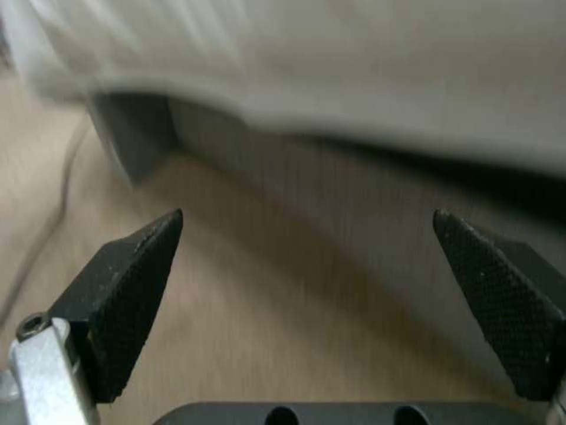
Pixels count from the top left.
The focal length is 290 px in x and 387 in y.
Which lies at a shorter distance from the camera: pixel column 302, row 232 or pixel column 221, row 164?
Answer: pixel column 302, row 232
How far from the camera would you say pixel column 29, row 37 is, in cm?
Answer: 39.7
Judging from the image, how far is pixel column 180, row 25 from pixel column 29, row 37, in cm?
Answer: 28.8
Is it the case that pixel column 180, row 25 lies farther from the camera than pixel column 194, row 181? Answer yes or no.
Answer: no
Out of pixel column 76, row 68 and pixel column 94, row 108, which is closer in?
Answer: pixel column 76, row 68
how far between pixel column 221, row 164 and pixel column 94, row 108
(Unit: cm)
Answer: 22.6
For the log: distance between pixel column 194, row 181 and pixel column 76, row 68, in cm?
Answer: 25.4
